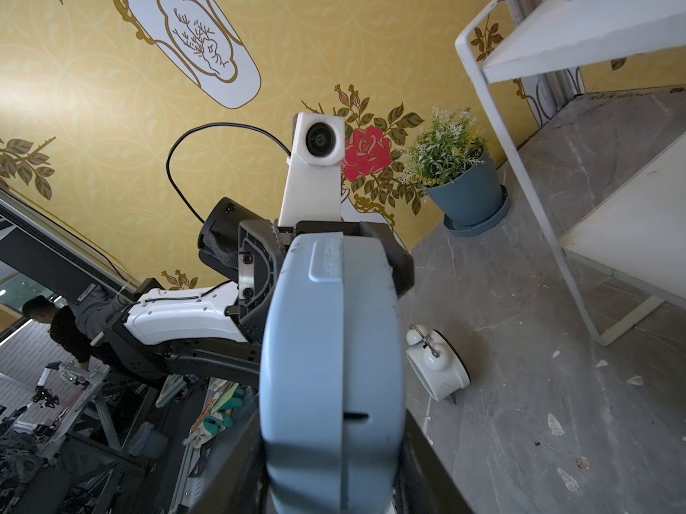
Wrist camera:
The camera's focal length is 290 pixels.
Query: Could you estimate how much farther the surface at (476, 332) is from the camera than the surface at (635, 31)?
(A) 340mm
(B) 159mm
Result: A
Query: Tell which is farther away: the surface at (636, 416) or the surface at (479, 225).
(A) the surface at (636, 416)
(B) the surface at (479, 225)
Result: B
Query: Guess how far the surface at (104, 284) is from the lens.
(A) 296mm
(B) 597mm
(C) 420mm
(D) 209mm
Result: B
Query: Need depth of the surface at (326, 461) from the camera.
(A) 134mm
(B) 74mm
Result: B
Query: Estimate how far from the lens the surface at (336, 414) is.
(A) 11mm
(B) 21mm
(C) 39mm
(D) 72mm
Result: D
Query: I want to know how far the surface at (336, 414) is from the surface at (635, 31).
(A) 300mm
(B) 498mm
(C) 181mm
(D) 109mm
Result: C
